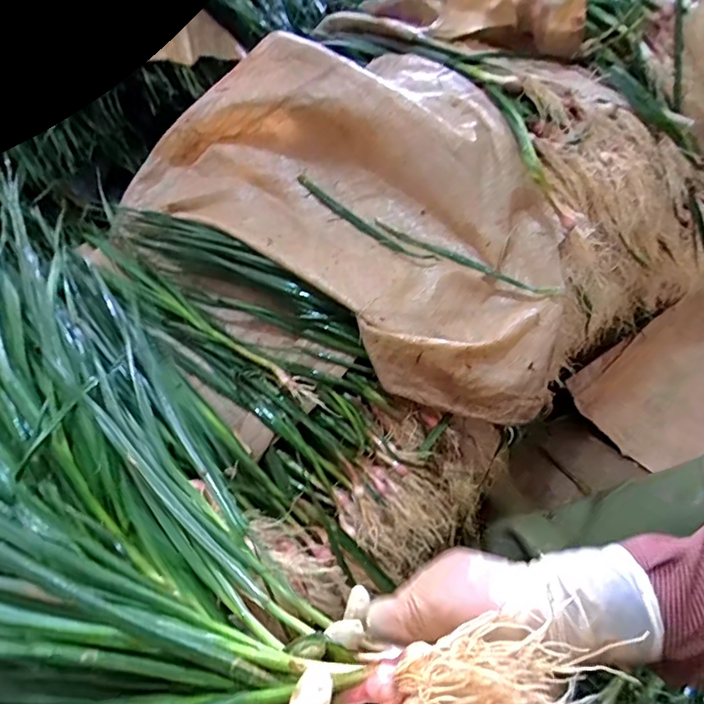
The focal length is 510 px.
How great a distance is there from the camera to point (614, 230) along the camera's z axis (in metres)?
0.551

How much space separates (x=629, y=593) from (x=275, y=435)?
1.054ft

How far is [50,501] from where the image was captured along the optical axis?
385mm

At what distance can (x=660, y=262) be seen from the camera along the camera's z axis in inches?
27.34

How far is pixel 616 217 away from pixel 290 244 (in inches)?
13.76

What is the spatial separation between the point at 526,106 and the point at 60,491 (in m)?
0.571

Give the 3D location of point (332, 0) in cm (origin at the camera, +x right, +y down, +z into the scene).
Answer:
(-3.3, -60.7, 88.3)

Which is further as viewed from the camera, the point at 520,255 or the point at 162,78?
the point at 162,78

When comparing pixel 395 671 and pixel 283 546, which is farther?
pixel 283 546

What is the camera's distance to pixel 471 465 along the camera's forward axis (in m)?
0.550

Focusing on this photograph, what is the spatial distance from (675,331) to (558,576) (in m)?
0.688

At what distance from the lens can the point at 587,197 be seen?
21.17 inches

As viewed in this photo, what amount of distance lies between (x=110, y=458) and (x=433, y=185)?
39.3 cm

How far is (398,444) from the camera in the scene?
0.511 meters

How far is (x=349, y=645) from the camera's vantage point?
0.935 ft

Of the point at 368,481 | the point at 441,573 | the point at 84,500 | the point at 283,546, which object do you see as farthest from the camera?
the point at 368,481

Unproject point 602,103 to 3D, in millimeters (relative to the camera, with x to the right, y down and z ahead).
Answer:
(271, -269, 553)

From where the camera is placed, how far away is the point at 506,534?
1.958ft

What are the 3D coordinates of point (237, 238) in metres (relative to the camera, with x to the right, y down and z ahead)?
(-0.118, -0.117, 0.528)

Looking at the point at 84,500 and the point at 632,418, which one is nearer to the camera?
the point at 84,500

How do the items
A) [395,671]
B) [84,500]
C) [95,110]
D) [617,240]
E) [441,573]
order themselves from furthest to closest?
[95,110] → [617,240] → [84,500] → [441,573] → [395,671]

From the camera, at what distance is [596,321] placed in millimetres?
584

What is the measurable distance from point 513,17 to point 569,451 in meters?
0.576
